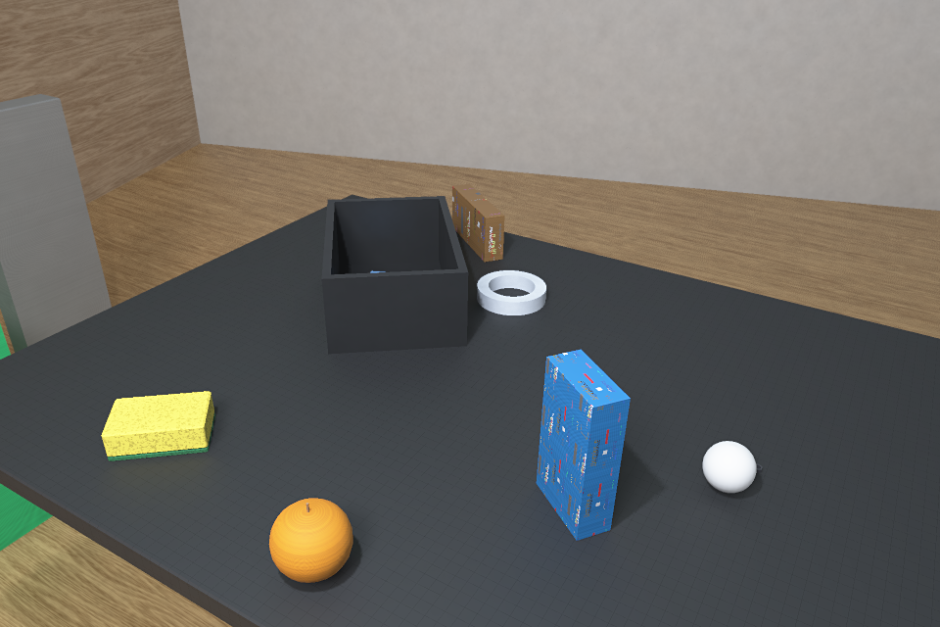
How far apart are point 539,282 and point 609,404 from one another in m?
0.55

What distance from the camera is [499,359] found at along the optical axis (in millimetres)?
1067

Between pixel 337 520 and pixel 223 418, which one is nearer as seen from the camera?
pixel 337 520

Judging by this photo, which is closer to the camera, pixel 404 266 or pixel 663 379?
pixel 663 379

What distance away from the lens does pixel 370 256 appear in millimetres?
1318

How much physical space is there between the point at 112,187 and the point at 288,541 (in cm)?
409.3

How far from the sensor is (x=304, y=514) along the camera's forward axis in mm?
695

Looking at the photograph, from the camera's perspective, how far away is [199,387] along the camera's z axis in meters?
0.99

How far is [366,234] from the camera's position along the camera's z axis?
1297 millimetres

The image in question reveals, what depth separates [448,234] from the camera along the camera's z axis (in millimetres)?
1149

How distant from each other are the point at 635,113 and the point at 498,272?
335.5cm

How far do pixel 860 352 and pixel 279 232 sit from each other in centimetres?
102.4

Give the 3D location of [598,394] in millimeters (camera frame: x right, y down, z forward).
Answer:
(121, 76, 703)

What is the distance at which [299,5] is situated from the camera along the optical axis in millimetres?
4435

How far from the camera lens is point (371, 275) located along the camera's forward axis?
1022 millimetres

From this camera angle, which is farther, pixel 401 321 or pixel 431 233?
pixel 431 233

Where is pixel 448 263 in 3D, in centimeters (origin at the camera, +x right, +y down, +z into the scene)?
(-3.3, -7.9, 117.1)
